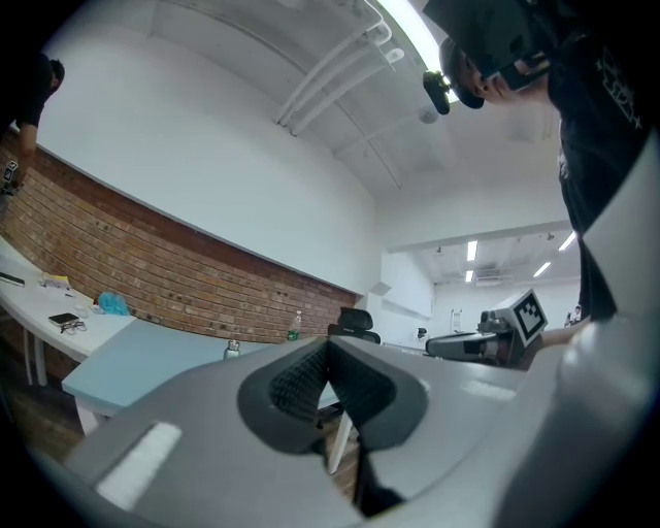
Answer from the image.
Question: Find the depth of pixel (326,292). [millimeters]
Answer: About 1640 mm.

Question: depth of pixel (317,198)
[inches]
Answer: About 58.6 in.

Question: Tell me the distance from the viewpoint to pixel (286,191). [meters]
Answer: About 1.233 m.

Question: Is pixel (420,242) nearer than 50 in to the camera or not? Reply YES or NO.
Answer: NO.

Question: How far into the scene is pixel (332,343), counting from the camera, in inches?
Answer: About 3.9 in.

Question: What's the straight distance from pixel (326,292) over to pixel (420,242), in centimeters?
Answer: About 126.8 cm.

